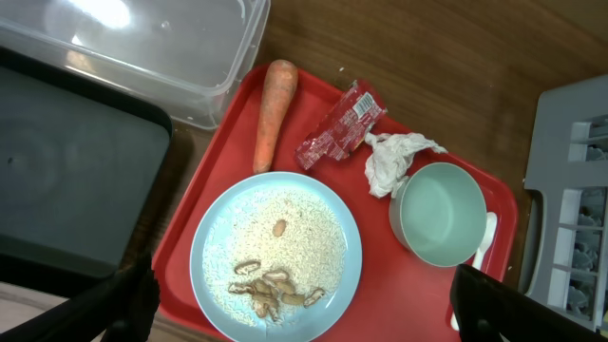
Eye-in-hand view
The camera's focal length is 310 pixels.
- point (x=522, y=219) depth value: 0.45 meters
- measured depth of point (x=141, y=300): 0.09 meters
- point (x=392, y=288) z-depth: 0.38 meters
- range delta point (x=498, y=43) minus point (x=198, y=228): 0.16 meters
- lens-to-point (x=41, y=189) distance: 0.29 meters
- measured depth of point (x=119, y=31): 0.33 meters
